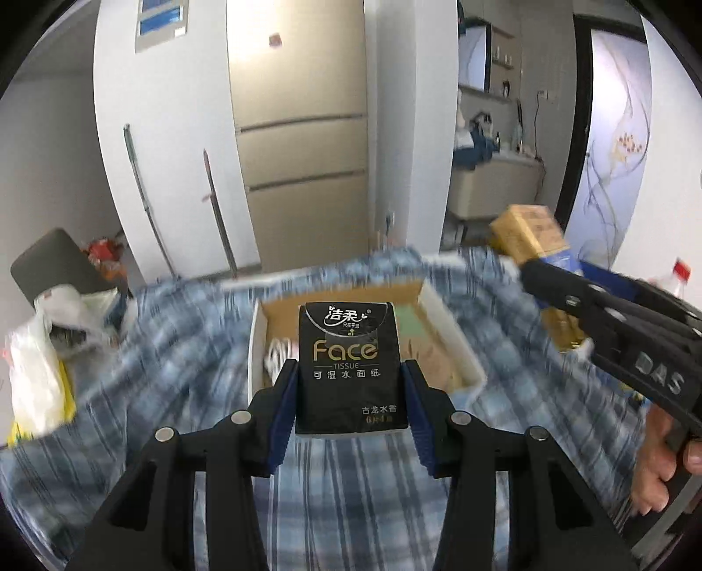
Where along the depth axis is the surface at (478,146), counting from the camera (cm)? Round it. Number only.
114

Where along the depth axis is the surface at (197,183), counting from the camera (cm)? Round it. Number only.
127

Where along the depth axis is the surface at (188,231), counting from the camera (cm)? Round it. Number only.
143

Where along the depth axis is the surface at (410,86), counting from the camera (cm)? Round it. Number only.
96

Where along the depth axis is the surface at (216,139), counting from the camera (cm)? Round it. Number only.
115

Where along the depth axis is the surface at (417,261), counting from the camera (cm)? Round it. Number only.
49

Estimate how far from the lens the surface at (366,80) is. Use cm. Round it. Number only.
80

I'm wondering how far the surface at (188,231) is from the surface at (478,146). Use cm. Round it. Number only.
174

